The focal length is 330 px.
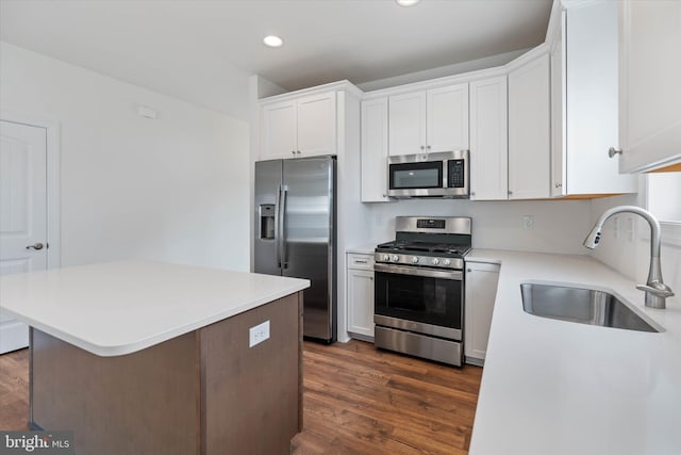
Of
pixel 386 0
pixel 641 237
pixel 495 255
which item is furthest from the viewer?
pixel 495 255

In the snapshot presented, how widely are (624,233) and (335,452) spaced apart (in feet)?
6.67

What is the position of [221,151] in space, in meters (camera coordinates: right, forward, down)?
(-1.76, 4.91, -1.12)

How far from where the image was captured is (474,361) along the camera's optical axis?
8.82ft

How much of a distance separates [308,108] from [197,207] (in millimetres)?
2271

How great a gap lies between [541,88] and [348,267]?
2.09 metres

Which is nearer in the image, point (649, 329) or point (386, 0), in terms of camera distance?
point (649, 329)

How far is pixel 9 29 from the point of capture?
2627 mm

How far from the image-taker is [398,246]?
9.81 feet

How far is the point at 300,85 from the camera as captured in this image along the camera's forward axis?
3.77 metres

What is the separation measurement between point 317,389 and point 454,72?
3.08 metres

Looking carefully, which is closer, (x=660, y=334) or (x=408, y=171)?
(x=660, y=334)

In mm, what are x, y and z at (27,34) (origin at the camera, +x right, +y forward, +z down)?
(-2564, 2707, -1576)

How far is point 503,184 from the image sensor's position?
107 inches

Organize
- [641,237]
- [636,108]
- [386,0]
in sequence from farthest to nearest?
[386,0] → [641,237] → [636,108]

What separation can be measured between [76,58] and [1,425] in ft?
9.97

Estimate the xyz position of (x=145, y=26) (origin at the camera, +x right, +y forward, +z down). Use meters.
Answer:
(-1.53, 2.59, -1.57)

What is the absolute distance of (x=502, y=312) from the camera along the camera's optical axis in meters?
1.21

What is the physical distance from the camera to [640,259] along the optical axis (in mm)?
1662

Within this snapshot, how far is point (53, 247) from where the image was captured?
3127 millimetres

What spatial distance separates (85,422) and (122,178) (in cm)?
285

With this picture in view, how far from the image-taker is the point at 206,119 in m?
4.64

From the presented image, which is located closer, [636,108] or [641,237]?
[636,108]
